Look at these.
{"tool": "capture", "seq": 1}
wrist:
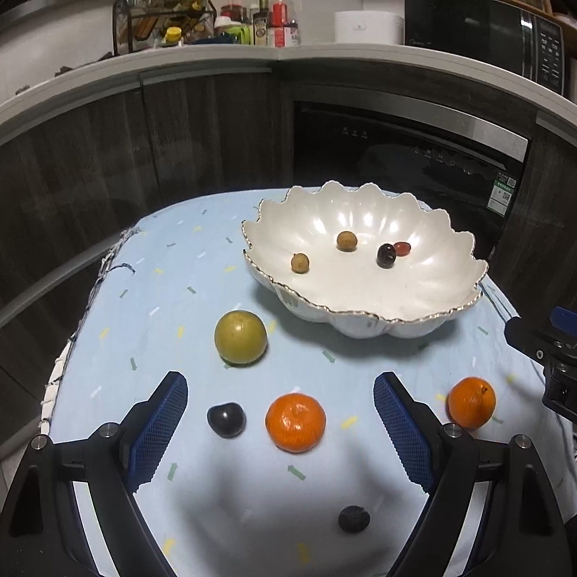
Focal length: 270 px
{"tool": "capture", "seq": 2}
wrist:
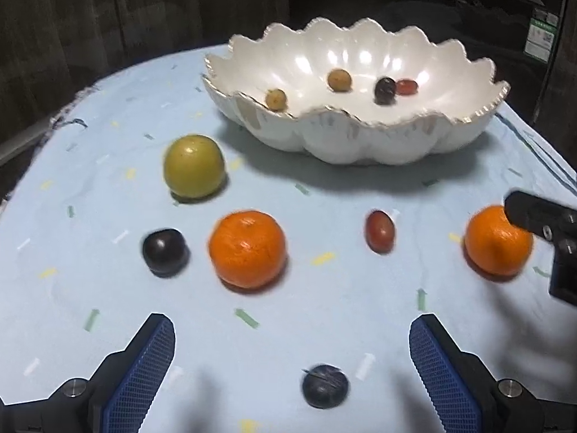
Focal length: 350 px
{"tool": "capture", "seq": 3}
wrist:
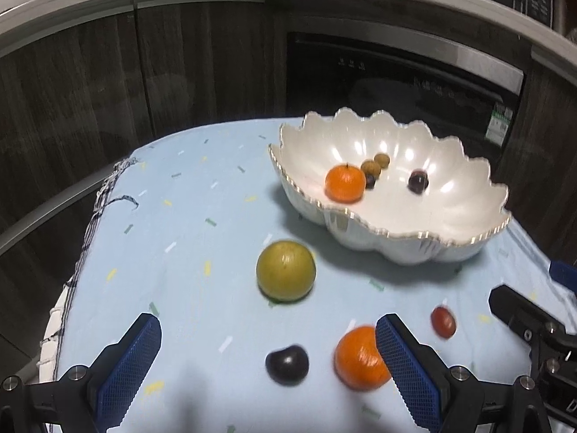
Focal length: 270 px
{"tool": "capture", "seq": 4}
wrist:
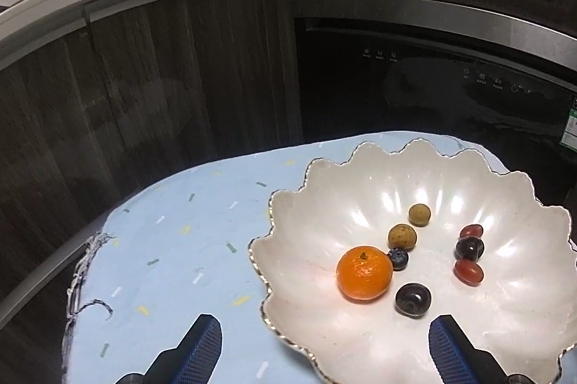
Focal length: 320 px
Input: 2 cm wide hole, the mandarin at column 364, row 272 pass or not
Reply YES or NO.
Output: NO
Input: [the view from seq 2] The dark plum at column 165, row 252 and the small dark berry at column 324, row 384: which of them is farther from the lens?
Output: The dark plum, it's more distant.
